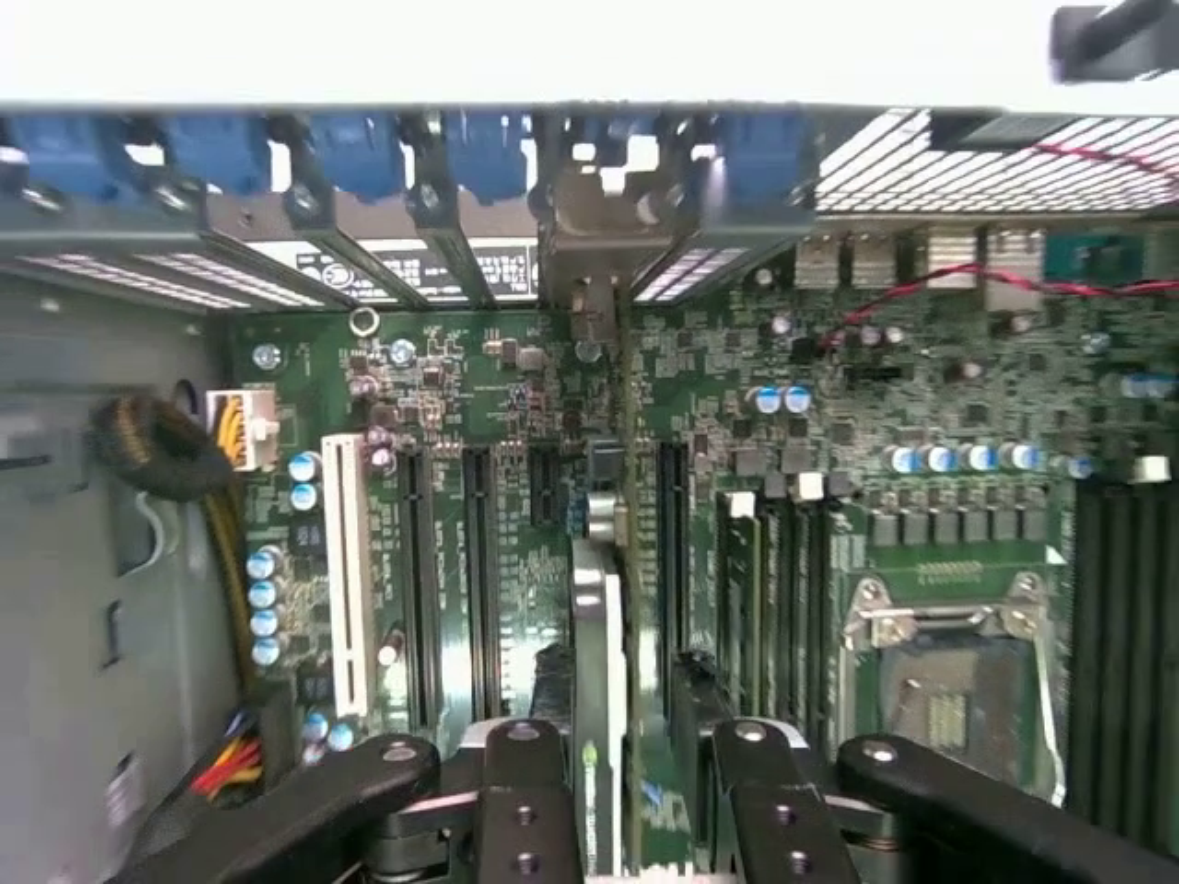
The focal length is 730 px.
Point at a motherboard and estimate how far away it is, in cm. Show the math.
Pixel: (844, 459)
Edges: (254, 618), (1076, 504)
Span in the image = √((1076 − 254)² + (618 − 504)²) = 830 px
Physical span ≈ 27.2 cm
Distance from the camera = focal length × physical span / span in the image = 730 × 27.2 / 830 = 23.9 cm
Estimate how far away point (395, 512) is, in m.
0.23
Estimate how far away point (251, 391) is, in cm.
20.5
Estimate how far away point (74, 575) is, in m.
0.16
